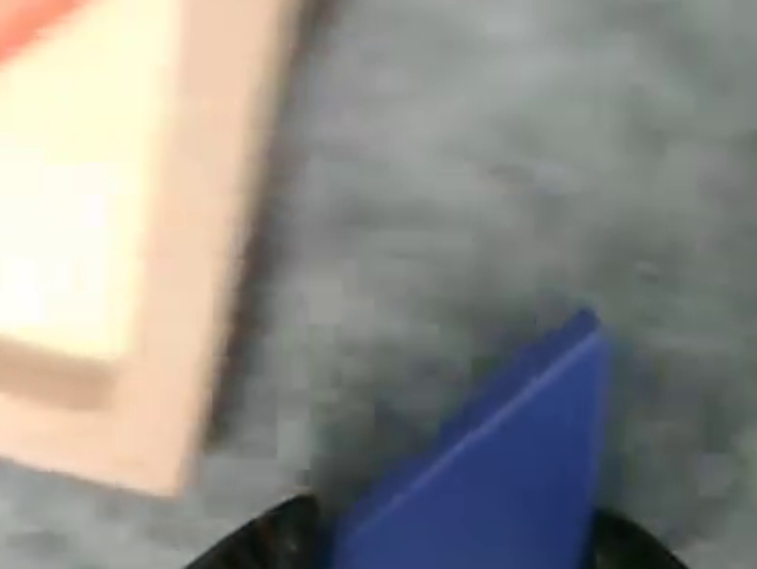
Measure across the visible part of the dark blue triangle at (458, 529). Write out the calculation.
Physical span ≈ 3.1 cm
Edges: (339, 518), (591, 542)
Span in the image = sqrt((591 - 339)^2 + (542 - 518)^2) = 253 px
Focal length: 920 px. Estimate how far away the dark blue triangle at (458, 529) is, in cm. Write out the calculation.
Distance = focal length * physical span / span in the image = 920 * 3.1 / 253 = 11.3 cm
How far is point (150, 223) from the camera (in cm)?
9.6
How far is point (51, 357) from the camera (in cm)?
10.9
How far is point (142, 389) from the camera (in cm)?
10.5
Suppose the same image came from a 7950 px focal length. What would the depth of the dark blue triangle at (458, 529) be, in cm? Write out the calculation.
Distance = focal length * physical span / span in the image = 7950 * 3.1 / 253 = 97.4 cm
